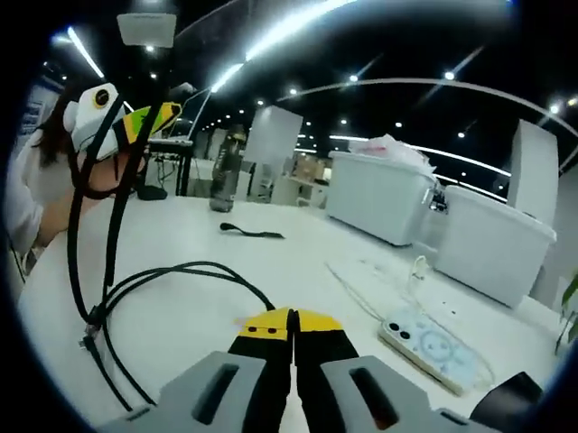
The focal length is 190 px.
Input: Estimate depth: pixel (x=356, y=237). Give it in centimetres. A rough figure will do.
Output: Around 59 centimeters.
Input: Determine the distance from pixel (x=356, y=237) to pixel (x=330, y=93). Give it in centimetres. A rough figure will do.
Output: My estimate is 422 centimeters.
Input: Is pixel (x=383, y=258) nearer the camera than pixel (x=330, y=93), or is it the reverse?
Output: Pixel (x=383, y=258) sits closer.
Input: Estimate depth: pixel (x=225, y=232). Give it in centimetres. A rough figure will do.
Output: That's 37 centimeters.
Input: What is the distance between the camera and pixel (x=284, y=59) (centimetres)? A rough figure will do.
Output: That's 264 centimeters.
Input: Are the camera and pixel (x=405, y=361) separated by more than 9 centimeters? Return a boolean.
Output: True
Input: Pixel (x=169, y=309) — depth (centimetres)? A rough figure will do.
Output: The depth is 14 centimeters.
